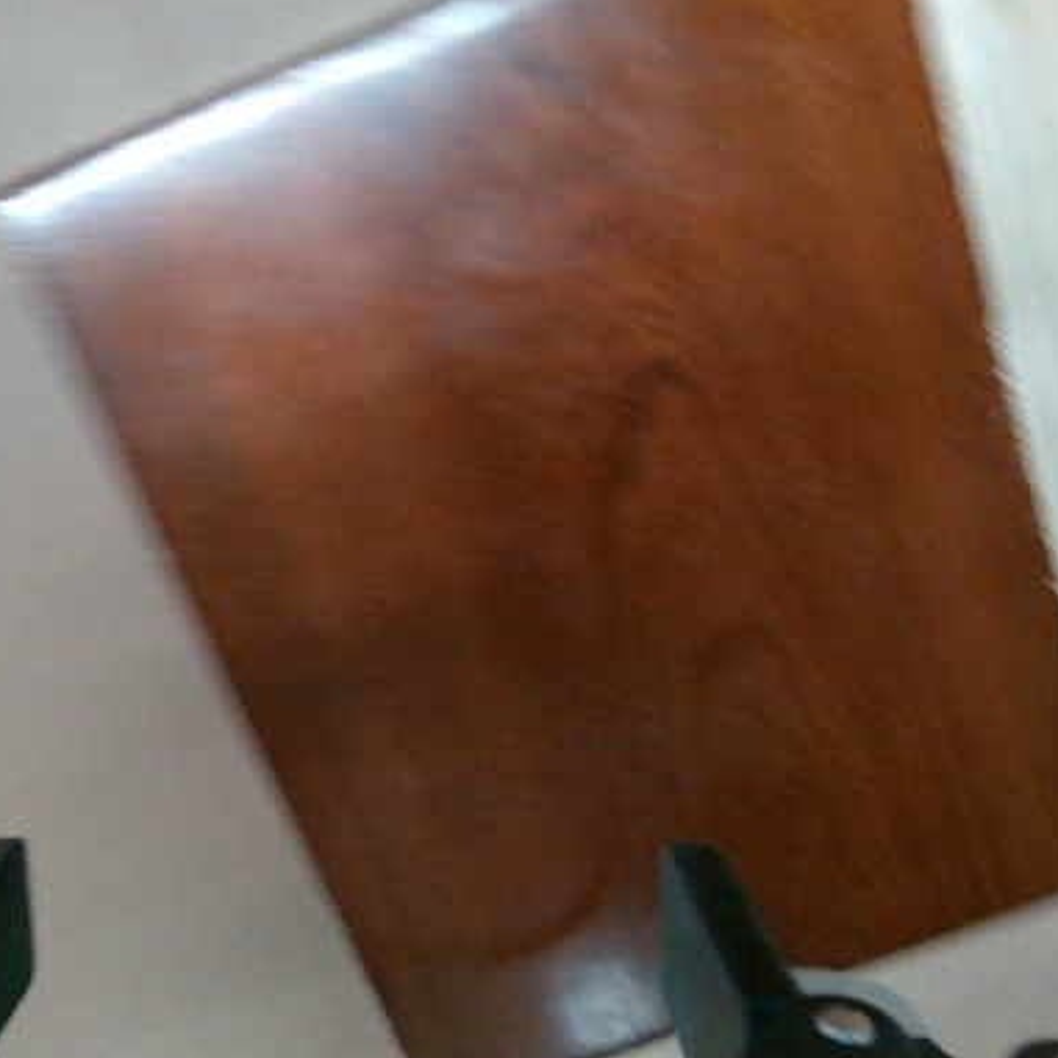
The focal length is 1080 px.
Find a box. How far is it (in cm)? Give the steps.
Location: (590, 565)
Edges: (220, 664), (993, 344)
Apparent size = √((993 − 220)² + (664 − 344)²) = 837 px
Actual size ≈ 25.2 cm
Depth = focal length × actual size ÷ apparent size = 1080 × 25.2 ÷ 837 = 32.5 cm
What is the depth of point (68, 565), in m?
0.541
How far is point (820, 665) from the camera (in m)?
0.343
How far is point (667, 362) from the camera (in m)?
0.316
